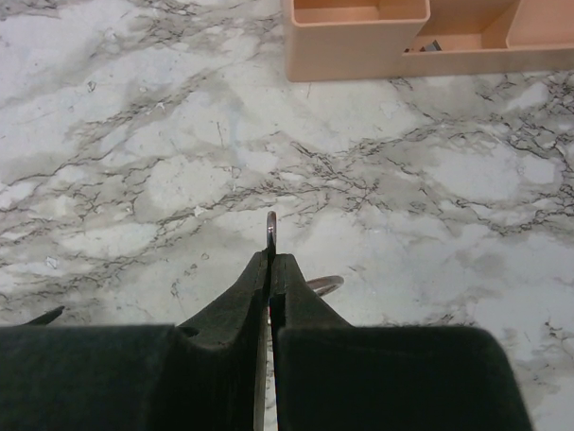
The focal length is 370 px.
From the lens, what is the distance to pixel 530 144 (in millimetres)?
313

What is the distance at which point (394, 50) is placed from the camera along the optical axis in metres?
0.259

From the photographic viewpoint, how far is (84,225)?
0.296m

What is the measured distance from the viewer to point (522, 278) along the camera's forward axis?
0.309 metres

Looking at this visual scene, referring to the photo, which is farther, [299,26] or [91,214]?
[91,214]

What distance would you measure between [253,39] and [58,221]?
0.709 feet

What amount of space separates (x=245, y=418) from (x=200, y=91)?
0.279m

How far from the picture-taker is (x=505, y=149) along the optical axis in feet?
1.023

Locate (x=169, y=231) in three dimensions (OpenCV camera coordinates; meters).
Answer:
(-0.094, 0.012, 0.298)

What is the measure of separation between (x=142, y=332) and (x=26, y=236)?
0.323 metres

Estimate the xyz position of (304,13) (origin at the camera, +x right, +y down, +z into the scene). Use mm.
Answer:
(15, -167, 305)

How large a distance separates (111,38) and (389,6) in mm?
223

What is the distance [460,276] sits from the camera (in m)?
0.307

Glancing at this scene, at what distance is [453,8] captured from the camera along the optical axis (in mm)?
261

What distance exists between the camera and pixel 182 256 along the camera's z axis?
298mm

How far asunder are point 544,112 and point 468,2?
0.415 feet

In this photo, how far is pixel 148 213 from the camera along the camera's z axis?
11.74 inches

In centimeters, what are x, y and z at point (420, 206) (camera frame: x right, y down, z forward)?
(11.1, -0.7, 30.7)

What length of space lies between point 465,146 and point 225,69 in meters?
0.210

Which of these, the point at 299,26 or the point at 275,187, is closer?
the point at 299,26

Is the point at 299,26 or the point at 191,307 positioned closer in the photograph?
the point at 299,26
